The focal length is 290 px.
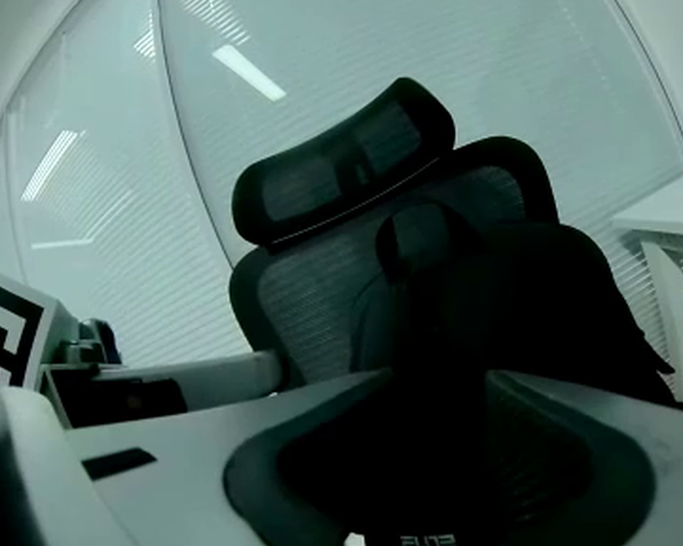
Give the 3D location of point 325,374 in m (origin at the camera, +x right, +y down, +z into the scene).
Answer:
(-0.030, 0.166, 0.478)

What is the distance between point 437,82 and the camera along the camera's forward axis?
1.677 feet

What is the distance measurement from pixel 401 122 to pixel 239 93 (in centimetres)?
49.1

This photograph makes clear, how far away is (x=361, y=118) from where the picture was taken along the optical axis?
42.0 cm

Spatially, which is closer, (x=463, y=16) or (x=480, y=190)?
(x=480, y=190)

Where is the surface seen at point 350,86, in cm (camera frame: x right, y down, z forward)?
(-0.1, -41.1, 56.4)

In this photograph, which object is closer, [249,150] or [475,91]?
[475,91]

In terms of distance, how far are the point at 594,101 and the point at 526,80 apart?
183mm

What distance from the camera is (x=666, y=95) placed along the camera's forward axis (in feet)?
1.064

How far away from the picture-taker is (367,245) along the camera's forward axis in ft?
1.396

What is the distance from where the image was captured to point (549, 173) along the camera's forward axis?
1.584 feet

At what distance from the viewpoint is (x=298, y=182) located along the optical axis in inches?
17.92

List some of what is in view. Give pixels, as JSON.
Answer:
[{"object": "bag", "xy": [522, 292]}]

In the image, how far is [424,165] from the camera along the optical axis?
1.190 feet

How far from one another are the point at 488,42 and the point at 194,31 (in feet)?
2.620

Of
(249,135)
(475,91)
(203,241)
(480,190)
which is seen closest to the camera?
(480,190)

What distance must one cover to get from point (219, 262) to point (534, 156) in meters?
0.696

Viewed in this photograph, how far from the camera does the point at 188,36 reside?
25.54 inches
